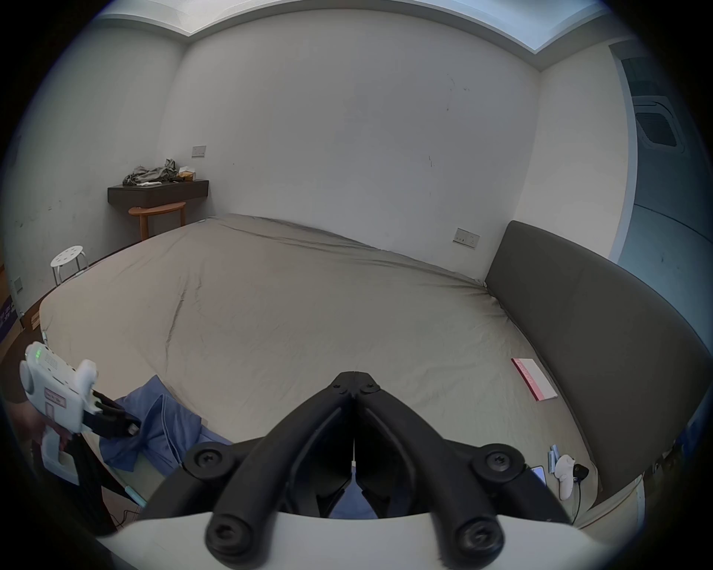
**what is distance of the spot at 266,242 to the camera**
About 103.0 centimeters.

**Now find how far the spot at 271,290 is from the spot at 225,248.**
About 42.9 centimeters.

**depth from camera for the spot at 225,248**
About 86.5 centimeters.

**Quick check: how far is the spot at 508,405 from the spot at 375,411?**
About 63.2 centimeters.

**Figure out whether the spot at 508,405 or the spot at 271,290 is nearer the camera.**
The spot at 508,405.

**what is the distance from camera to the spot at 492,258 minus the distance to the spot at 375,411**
About 122.5 centimeters.

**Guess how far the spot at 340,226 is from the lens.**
About 136.8 centimeters.

